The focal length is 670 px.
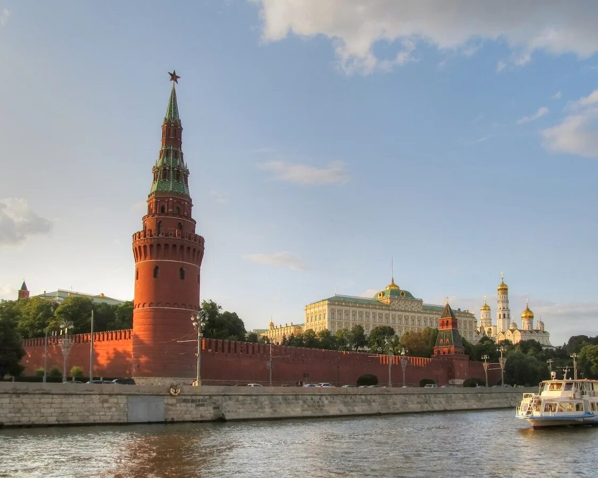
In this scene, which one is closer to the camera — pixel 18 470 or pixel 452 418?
pixel 18 470

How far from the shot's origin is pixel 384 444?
3025cm

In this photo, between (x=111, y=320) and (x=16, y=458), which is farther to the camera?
(x=111, y=320)

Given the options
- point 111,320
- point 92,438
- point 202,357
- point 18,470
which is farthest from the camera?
point 111,320

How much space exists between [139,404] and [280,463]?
14245 millimetres

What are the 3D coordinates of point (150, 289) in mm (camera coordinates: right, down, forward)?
(-11427, 3911, 51844)

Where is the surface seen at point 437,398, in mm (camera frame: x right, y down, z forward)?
(11509, 13257, 56031)

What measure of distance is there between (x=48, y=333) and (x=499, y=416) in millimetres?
43143

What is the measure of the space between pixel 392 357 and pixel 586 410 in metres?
34.1

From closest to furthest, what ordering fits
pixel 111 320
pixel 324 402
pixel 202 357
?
pixel 324 402 < pixel 202 357 < pixel 111 320

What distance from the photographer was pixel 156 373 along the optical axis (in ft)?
165

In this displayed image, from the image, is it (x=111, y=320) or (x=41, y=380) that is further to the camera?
(x=111, y=320)

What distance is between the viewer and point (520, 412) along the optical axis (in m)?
40.1

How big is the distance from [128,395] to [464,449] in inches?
699

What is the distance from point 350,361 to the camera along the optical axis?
2736 inches

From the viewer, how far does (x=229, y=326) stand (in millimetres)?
73875

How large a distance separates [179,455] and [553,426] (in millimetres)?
25008

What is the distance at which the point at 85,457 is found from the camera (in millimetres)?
24328

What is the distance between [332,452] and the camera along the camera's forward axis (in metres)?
27.3

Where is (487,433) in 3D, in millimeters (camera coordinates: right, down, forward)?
(10356, 10692, 37031)

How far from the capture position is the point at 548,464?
25.6m

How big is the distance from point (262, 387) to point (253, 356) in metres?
16.4

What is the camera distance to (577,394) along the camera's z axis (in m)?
41.9
